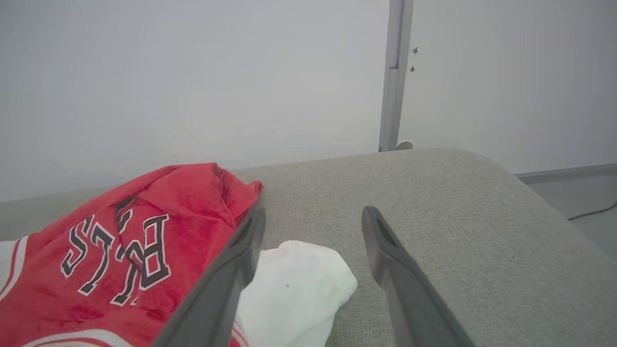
Q1. Out of pixel (321,148) and pixel (174,199), which one is the farther away?
A1. Pixel (321,148).

Q2. If you measured straight from pixel (321,148) to pixel (322,140) with a ruler, what would you get?
A2. 2.0 centimetres.

Q3. pixel (432,195) vs pixel (324,26), which is further away
A3. Pixel (324,26).

